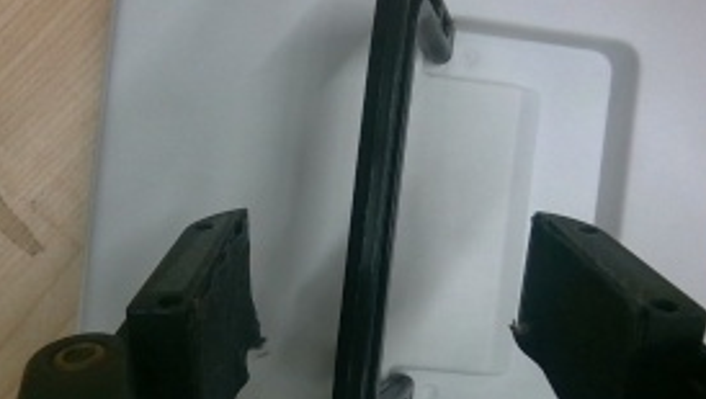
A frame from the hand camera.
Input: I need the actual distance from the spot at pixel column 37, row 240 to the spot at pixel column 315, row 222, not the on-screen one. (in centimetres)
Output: 8.8
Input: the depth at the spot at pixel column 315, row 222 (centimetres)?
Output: 15.8
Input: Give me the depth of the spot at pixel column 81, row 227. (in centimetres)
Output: 17.1
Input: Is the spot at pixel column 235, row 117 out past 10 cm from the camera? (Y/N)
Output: Y
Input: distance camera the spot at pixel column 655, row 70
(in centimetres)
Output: 16.6
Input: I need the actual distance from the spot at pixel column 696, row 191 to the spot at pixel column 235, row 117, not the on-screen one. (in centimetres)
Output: 13.5
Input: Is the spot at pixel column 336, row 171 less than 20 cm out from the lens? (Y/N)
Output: Y
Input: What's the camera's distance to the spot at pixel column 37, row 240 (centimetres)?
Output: 17.0
